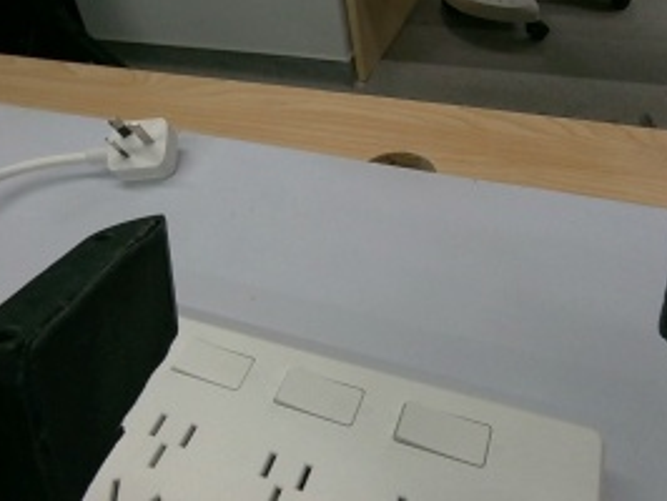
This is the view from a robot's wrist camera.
If the power strip shifted slightly left in the frame, would the horizontal distance between the power strip and the plug shrink? yes
Is the power strip the wrong answer to 'which is more to the right in this image, the power strip or the plug?' no
After a quarter turn clockwise of the image, which of the power strip or the plug lies closer to the left edge? the power strip
For the plug and the power strip to be equally far from the camera by moving only the power strip, should the power strip go toward the camera or away from the camera? away from the camera
With y measured downward from the top of the image, whose center has the higher y number, the power strip or the plug? the power strip
